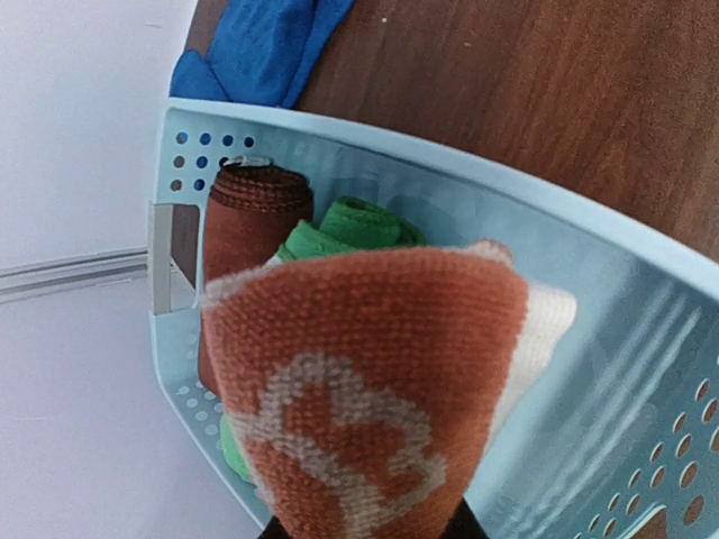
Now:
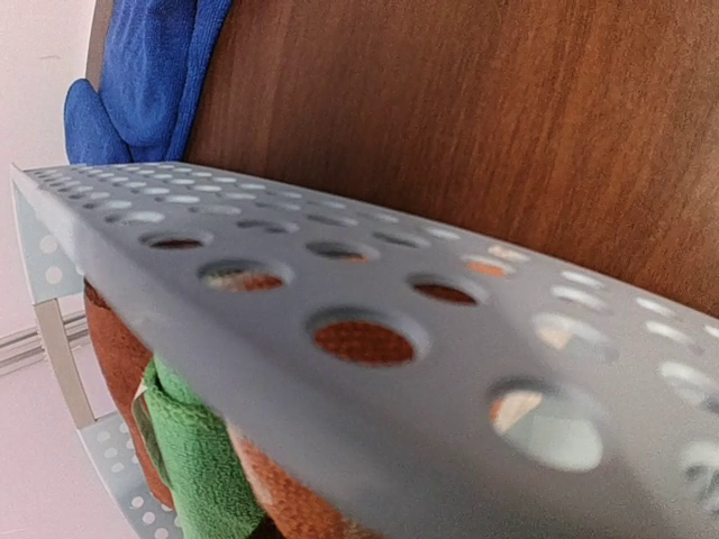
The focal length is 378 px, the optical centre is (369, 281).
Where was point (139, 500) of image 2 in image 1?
[186, 389]
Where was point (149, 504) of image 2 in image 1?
[195, 392]
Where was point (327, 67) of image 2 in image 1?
[403, 79]
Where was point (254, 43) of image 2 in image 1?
[354, 53]
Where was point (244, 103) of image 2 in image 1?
[342, 92]
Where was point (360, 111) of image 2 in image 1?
[420, 108]
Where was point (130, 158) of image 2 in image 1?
hidden
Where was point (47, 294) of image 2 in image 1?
[167, 199]
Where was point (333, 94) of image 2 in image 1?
[405, 96]
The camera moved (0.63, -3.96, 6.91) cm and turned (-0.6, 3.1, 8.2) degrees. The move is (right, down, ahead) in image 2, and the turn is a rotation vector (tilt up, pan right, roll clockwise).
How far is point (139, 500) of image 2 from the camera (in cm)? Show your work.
In image 1: (186, 389)
Lens distortion: too large to triangulate
Depth by eye ≈ 18.1 cm
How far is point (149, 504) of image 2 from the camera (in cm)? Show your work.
In image 1: (195, 392)
Lens distortion: too large to triangulate
Depth by eye ≈ 18.1 cm
